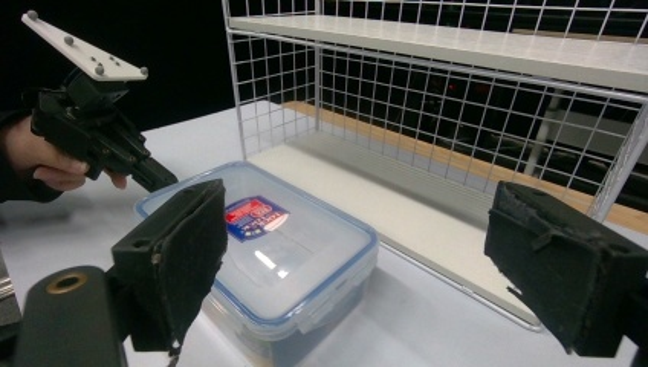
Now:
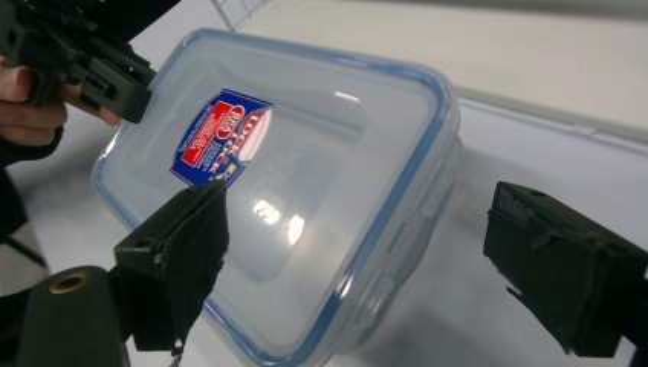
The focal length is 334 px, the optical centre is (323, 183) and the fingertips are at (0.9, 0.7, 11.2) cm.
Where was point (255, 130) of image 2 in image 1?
[277, 220]
